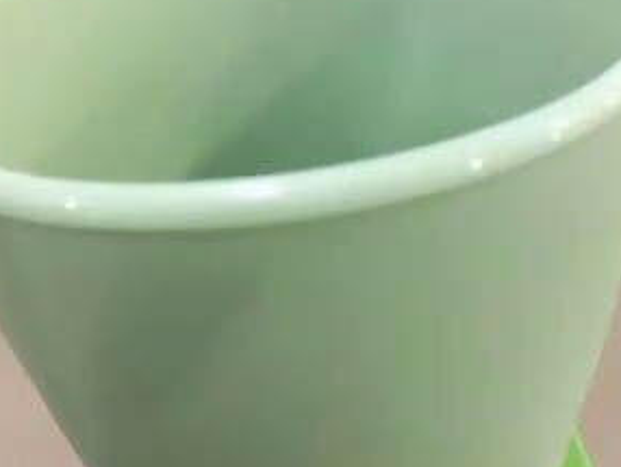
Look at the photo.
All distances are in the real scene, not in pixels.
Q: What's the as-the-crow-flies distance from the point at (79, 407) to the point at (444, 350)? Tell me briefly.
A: Best guess: 0.037 m.
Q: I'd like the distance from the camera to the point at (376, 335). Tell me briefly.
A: Looks like 0.061 m.
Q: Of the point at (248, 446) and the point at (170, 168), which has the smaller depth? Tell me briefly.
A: The point at (248, 446), by the look of it.
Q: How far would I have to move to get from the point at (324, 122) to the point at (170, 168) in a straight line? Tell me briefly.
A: About 0.026 m apart.
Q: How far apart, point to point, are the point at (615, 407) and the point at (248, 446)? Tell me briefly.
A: Approximately 0.279 m.
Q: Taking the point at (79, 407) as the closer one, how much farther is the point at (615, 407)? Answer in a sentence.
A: I'd say 0.234 m.
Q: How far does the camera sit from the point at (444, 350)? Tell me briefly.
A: 0.064 m.
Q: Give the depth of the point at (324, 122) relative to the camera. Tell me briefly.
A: 0.127 m.
